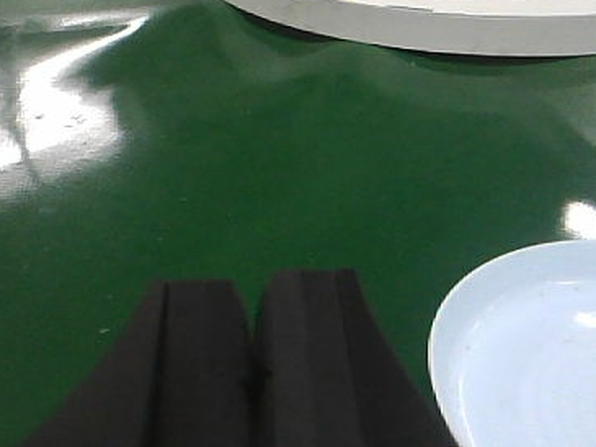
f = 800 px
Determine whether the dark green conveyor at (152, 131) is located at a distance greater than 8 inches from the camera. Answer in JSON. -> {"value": true}
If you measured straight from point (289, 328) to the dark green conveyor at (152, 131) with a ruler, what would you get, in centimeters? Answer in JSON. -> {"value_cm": 41.6}
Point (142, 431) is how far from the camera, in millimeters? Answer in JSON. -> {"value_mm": 86}
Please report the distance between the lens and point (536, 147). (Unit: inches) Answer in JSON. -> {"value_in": 19.2}
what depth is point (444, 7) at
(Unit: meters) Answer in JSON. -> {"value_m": 0.584}
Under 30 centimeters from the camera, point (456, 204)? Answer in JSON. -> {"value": false}
